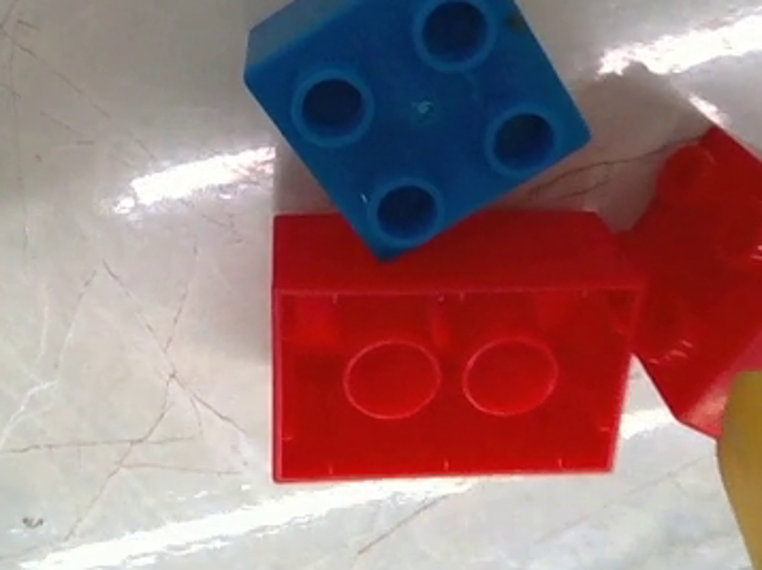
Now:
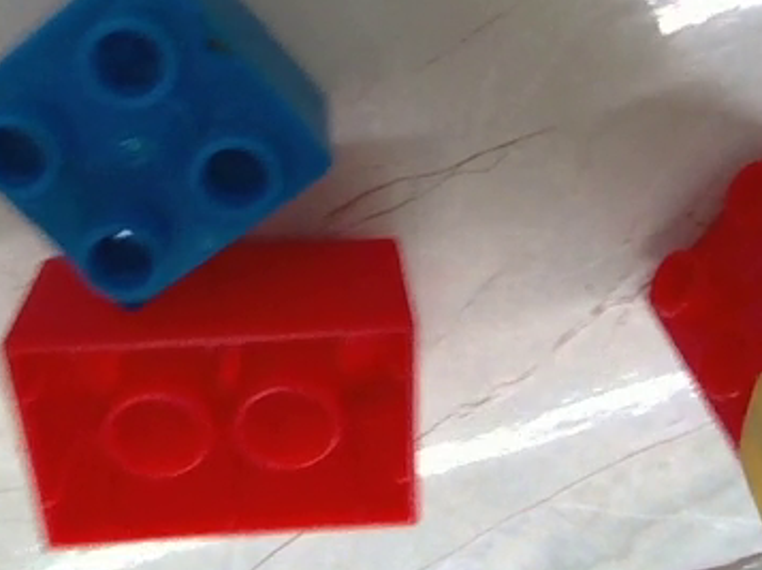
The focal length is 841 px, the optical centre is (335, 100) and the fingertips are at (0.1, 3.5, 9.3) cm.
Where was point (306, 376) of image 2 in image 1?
[532, 329]
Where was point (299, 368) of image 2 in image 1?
[526, 321]
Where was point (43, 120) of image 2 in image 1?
[367, 77]
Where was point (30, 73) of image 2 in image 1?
[367, 32]
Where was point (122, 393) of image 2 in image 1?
[368, 337]
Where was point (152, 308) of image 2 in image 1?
[404, 260]
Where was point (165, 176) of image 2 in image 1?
[452, 137]
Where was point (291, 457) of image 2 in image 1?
[505, 405]
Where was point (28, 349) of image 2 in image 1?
[293, 290]
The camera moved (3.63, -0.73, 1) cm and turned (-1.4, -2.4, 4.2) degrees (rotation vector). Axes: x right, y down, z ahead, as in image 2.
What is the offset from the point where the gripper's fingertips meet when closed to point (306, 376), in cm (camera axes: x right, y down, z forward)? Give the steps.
Same point in image 1: (532, 329)
Lens distortion: small
With the camera's turn undone = (532, 329) rotated by (1.4, 2.4, -4.2) degrees = (584, 293)
Disparity in x = 584 − 306 = 278 px
Pixels from centre = 584 − 335 = 249 px
Depth = (focal length × move right − pixels from centre × move ahead) / disparity = (841 × 3.63 − 249 × 1) / 278 = (3052.83 − 249) / 278 = 2803.83 / 278 = 10.1 cm
Right of the camera = (x − centre x) × depth / focal length = (306 − 335) × 10.1 / 841 = -0.3 cm
Down from the camera = (y − centre y) × depth / focal length = (376 − 100) × 10.1 / 841 = 3.3 cm
Offset = (right, down, depth) − fingertips = (-0.3, 3.3, 10.1) − (0.1, 3.5, 9.3) = (-0.4, -0.2, 0.8) cm
Would closing now pinch that exact spot? maybe
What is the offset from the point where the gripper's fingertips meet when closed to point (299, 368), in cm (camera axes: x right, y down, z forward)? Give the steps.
Same point in image 1: (526, 321)
Lens distortion: small
With the camera's turn undone = (526, 321) rotated by (1.4, 2.4, -4.2) degrees = (577, 286)
Disparity in x = 577 − 299 = 278 px
Pixels from centre = 577 − 335 = 242 px
Depth = (focal length × move right − pixels from centre × move ahead) / disparity = (841 × 3.63 − 242 × 1) / 278 = (3052.83 − 242) / 278 = 2810.83 / 278 = 10.1 cm
Right of the camera = (x − centre x) × depth / focal length = (299 − 335) × 10.1 / 841 = -0.4 cm
Down from the camera = (y − centre y) × depth / focal length = (368 − 100) × 10.1 / 841 = 3.2 cm
Offset = (right, down, depth) − fingertips = (-0.4, 3.2, 10.1) − (0.1, 3.5, 9.3) = (-0.5, -0.3, 0.8) cm
Would closing now pinch that exact spot? maybe
